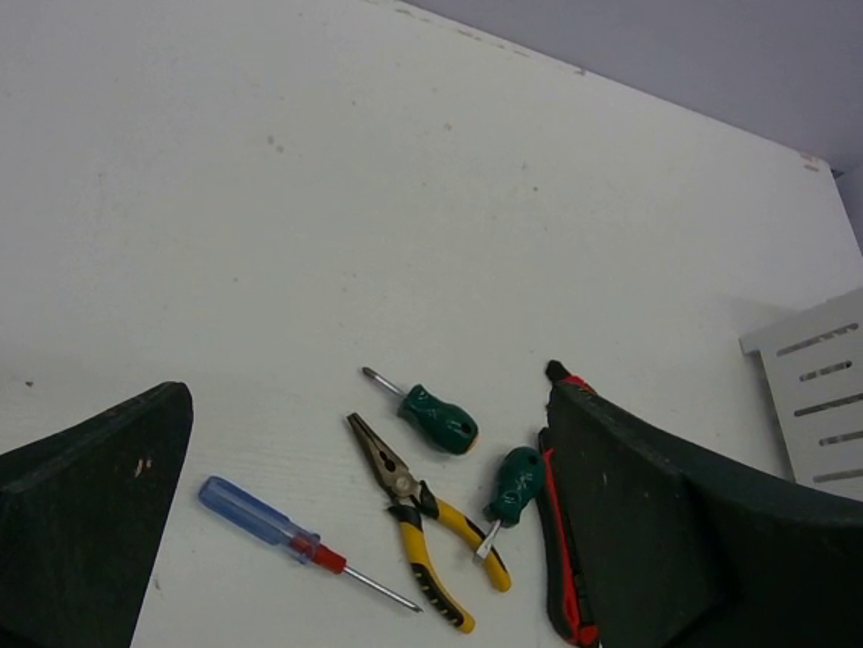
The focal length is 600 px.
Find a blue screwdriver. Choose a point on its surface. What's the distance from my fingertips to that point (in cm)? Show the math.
Where the fingertips would meet: at (367, 394), depth ≈ 14.9 cm
Blue screwdriver: at (258, 519), depth ≈ 36.6 cm
Forward = object depth - fingertip depth = 36.6 - 14.9 = 21.7 cm
Right of the fingertips ≈ -7.6 cm
Down from the fingertips ≈ 10.1 cm
Straight-line distance = √(forward² + right² + down²) = √(21.7² + (-7.6)² + 10.1²) = 25.1 cm
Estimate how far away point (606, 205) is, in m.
0.63
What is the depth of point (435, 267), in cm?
51.0
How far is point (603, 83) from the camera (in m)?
0.71
